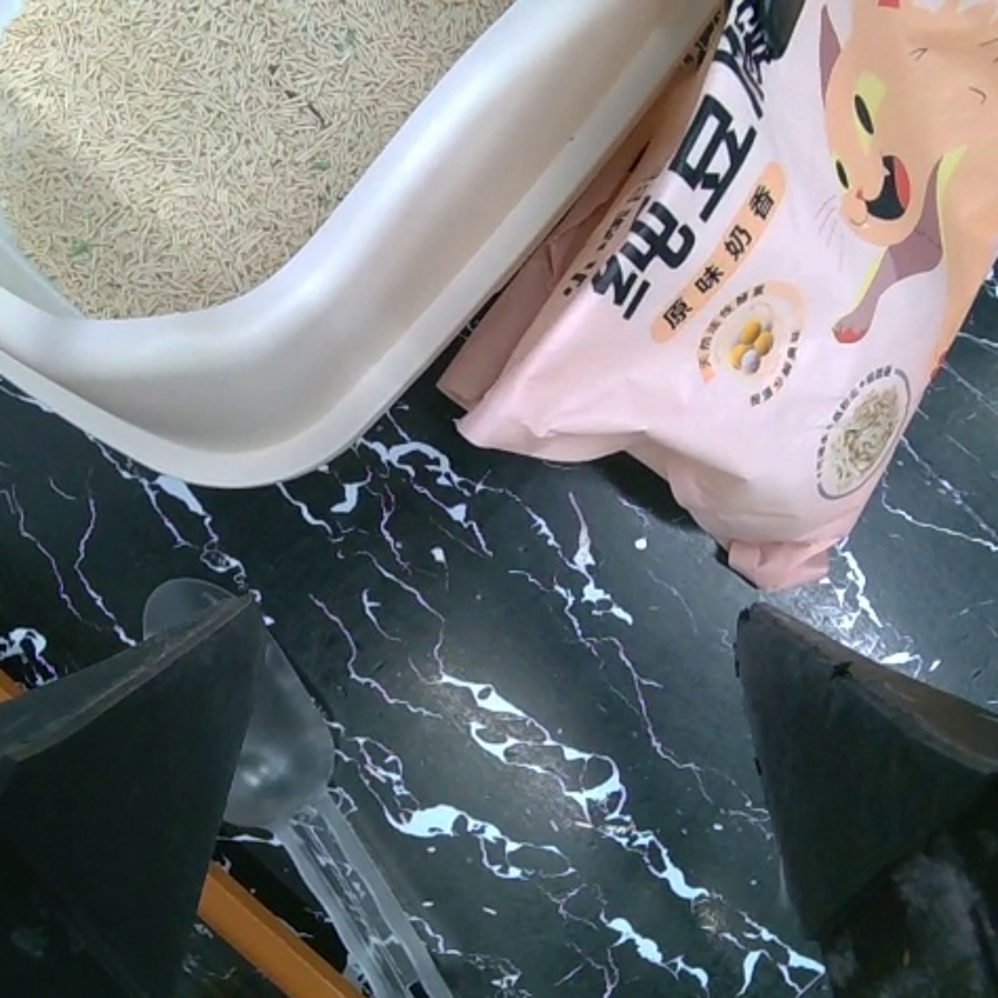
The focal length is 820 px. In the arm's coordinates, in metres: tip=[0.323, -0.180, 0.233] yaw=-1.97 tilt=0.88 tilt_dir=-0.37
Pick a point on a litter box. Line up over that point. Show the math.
Litter box: pixel (245, 390)
Spot straight below the gripper: (515, 563)
Error right in the image: about -0.078 m
Error up in the image: about 0.056 m
Image right, in the arm's axes = (cos(yaw), sin(yaw)) = (cos(-1.97), sin(-1.97)) = (-0.389, -0.921)
Image up, in the arm's axes = (-sin(yaw), cos(yaw)) = (0.921, -0.389)
Move = error right * image right + error up * image up = -0.078 * (-0.389, -0.921) + 0.056 * (0.921, -0.389) = (0.082, 0.050) m
New position = tip + move = (0.323, -0.180) + (0.082, 0.050) = (0.405, -0.130) m
Length of the move = sqrt(0.082^2 + 0.050^2) = 0.096 m
Lined up before the move (within 0.02 m)? 0.096 >= 0.02, so no
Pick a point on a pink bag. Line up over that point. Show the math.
Pink bag: pixel (742, 310)
Spot straight below the gripper: (515, 563)
Error right in the image: about 0.067 m
Error up in the image: about 0.080 m
Image right, in the arm's axes = (cos(yaw), sin(yaw)) = (cos(-1.97), sin(-1.97)) = (-0.389, -0.921)
Image up, in the arm's axes = (-sin(yaw), cos(yaw)) = (0.921, -0.389)
Move = error right * image right + error up * image up = 0.067 * (-0.389, -0.921) + 0.080 * (0.921, -0.389) = (0.048, -0.093) m
New position = tip + move = (0.323, -0.180) + (0.048, -0.093) = (0.371, -0.273) m
Length of the move = sqrt(0.048^2 + (-0.093)^2) = 0.105 m
Lined up before the move (within 0.02 m)? 0.105 >= 0.02, so no
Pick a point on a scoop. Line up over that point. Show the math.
Scoop: pixel (278, 790)
Spot straight below the gripper: (515, 563)
Error right in the image: about -0.101 m
Error up in the image: about -0.099 m
Image right, in the arm's axes = (cos(yaw), sin(yaw)) = (cos(-1.97), sin(-1.97)) = (-0.389, -0.921)
Image up, in the arm's axes = (-sin(yaw), cos(yaw)) = (0.921, -0.389)
Move = error right * image right + error up * image up = -0.101 * (-0.389, -0.921) + (-0.099) * (0.921, -0.389) = (-0.052, 0.132) m
New position = tip + move = (0.323, -0.180) + (-0.052, 0.132) = (0.271, -0.048) m
Length of the move = sqrt((-0.052)^2 + 0.132^2) = 0.142 m
Lined up before the move (within 0.02 m)? 0.142 >= 0.02, so no
